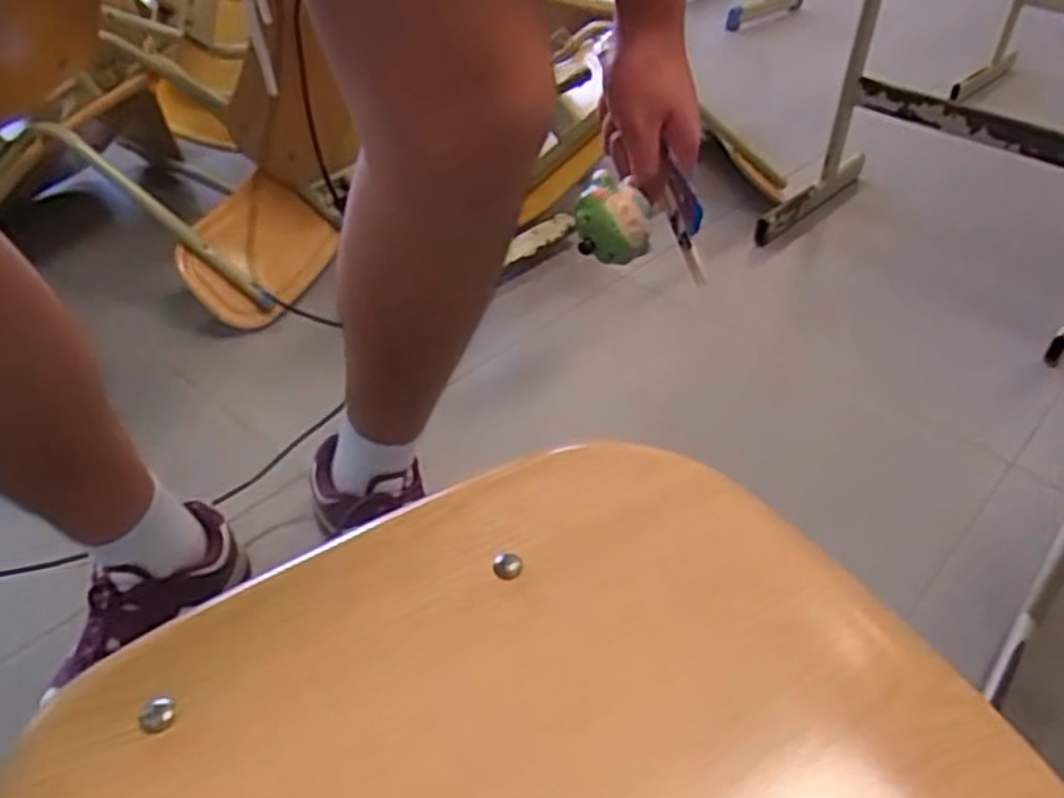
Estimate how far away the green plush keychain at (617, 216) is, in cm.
61.0
